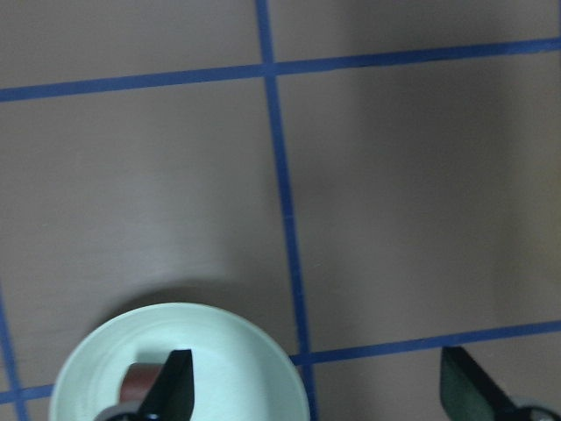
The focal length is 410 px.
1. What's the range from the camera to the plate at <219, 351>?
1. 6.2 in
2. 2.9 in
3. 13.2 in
3. 13.2 in
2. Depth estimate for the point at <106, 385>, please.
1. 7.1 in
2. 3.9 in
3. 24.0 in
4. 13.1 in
4. 13.1 in
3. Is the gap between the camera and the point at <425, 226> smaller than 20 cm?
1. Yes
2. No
2. No
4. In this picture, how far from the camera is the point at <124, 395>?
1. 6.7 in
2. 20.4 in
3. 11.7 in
3. 11.7 in
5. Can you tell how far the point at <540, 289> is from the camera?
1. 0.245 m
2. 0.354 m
2. 0.354 m
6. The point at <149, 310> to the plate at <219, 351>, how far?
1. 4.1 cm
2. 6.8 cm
2. 6.8 cm
